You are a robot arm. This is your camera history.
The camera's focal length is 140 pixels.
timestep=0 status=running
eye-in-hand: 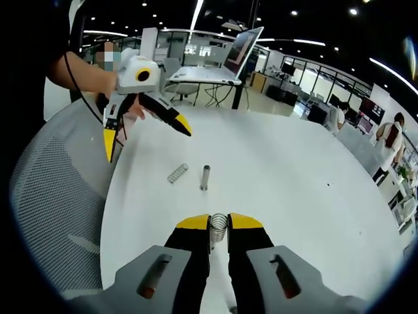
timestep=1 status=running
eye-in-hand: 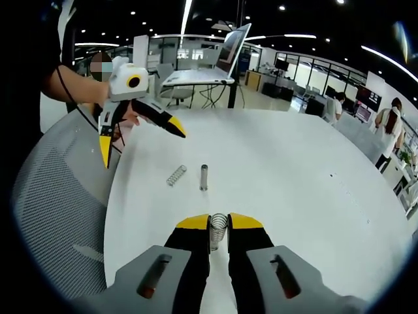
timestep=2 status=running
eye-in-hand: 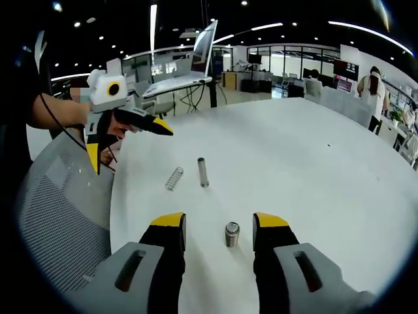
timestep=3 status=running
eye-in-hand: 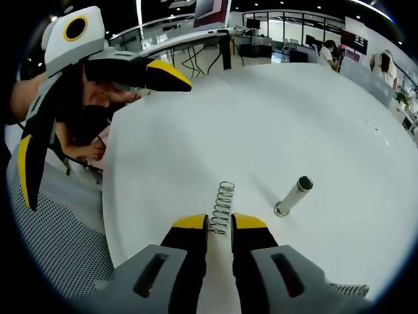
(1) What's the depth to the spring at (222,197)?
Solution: Around 0.14 meters
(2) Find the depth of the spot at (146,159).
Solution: Around 0.18 meters
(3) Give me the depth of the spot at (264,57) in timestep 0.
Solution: Around 4.61 meters
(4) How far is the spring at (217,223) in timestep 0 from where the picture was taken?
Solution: Around 0.11 meters
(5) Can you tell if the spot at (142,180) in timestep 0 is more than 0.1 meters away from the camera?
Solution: Yes
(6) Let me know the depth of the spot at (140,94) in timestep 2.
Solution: Around 1.83 meters
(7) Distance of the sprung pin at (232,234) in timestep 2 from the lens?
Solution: Around 0.13 meters
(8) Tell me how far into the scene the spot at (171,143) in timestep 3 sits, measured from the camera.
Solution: Around 0.20 meters
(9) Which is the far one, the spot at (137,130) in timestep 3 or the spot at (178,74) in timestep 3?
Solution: The spot at (137,130) in timestep 3
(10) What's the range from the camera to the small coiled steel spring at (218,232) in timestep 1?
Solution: Around 0.11 meters
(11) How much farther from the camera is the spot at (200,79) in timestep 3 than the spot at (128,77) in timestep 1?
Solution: 0.22 meters
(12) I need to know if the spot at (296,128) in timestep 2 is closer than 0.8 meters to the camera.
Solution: Yes
